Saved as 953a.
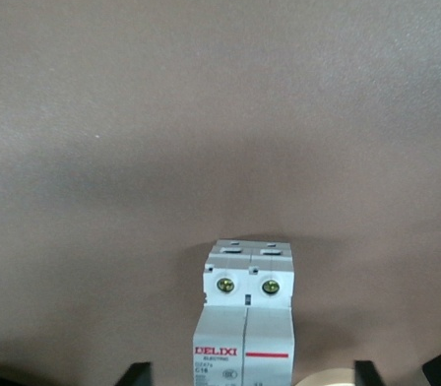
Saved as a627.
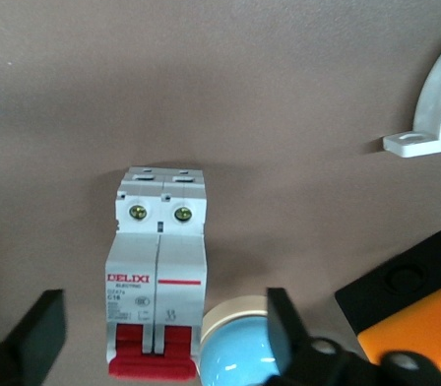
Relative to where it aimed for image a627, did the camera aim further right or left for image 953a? left
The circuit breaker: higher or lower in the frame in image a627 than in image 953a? higher
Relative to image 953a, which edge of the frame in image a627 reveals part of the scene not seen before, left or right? right
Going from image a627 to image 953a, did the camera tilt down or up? up
